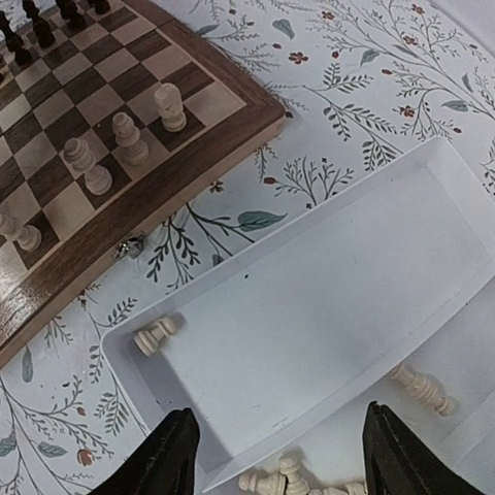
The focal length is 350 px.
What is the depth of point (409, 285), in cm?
22.9
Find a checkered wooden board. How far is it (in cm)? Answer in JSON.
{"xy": [105, 69], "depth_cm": 23.6}
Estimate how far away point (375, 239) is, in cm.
23.7
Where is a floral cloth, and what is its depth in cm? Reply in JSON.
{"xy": [371, 76], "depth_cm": 28.5}
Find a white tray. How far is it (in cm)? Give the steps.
Position in the image: (296, 325)
Edge pixels: (272, 234), (366, 390)
Size in pixels = sqrt((366 - 272)^2 + (390 - 234)^2) = 182 px
Physical size ≈ 11.3 cm
Distance = focal length * physical size / size in pixels = 350 * 11.3 / 182 = 21.7 cm
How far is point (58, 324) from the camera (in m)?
0.204
